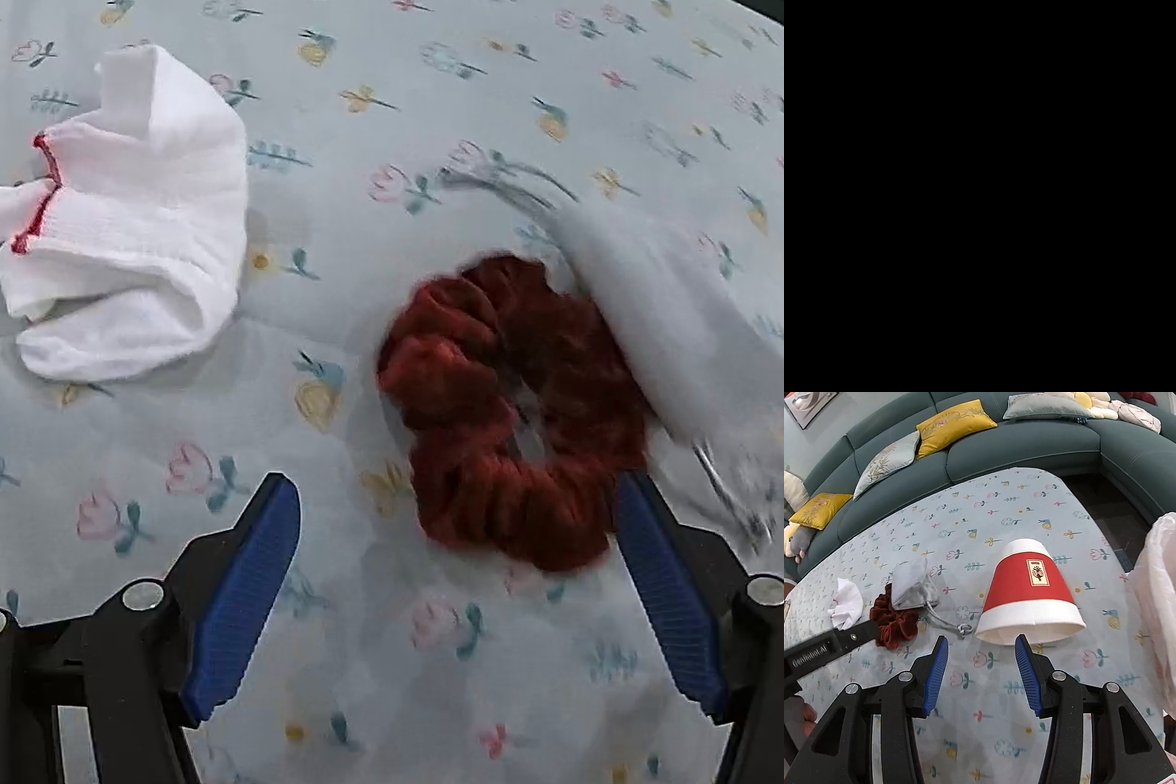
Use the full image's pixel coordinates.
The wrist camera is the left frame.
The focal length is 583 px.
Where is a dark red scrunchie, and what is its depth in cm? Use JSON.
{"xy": [513, 410], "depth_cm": 14.7}
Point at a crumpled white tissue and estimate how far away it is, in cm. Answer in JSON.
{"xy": [125, 221], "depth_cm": 14.1}
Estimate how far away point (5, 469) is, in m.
0.126
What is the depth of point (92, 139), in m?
0.136
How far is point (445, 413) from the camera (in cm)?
14.3
